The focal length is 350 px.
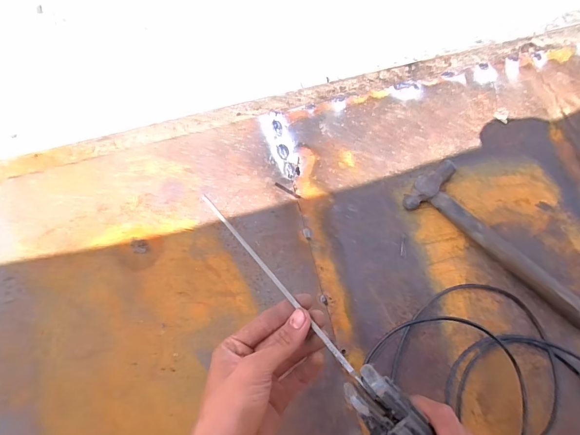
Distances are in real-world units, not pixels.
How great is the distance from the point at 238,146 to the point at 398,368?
372mm

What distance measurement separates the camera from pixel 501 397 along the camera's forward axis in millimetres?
434

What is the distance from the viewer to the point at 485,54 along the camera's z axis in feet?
1.89

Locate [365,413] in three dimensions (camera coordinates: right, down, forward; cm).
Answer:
(4.9, 12.8, 23.0)

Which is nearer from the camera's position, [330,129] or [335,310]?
[335,310]

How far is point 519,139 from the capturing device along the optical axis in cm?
51.9

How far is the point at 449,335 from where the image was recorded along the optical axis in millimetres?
446

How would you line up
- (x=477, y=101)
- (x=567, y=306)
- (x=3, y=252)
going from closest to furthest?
(x=567, y=306), (x=3, y=252), (x=477, y=101)

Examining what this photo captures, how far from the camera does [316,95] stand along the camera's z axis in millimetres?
563

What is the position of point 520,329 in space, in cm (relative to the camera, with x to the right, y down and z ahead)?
(29.4, 14.4, 44.8)

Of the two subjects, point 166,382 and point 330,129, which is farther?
point 330,129

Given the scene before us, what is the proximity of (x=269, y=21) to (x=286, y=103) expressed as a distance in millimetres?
2147

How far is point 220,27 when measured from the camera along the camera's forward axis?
2.36 meters

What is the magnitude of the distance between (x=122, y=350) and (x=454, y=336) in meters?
0.43

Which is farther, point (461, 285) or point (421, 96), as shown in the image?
point (421, 96)

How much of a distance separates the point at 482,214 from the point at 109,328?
1.744 feet

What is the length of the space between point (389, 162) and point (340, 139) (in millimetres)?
80

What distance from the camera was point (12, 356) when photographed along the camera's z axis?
45.3 cm

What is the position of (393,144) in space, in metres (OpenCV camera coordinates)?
(0.155, -0.109, 0.527)

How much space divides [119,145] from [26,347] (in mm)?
303

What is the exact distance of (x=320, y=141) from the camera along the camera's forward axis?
1.722ft

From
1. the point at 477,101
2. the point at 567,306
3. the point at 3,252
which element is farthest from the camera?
the point at 477,101

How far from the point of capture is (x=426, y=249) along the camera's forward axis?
0.48 m
